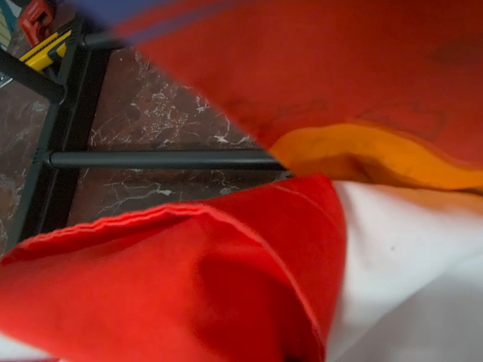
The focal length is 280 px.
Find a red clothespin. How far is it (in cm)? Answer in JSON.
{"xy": [35, 21], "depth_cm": 46.5}
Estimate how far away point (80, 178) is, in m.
0.370
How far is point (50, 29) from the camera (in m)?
0.471
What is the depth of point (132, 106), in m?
0.368
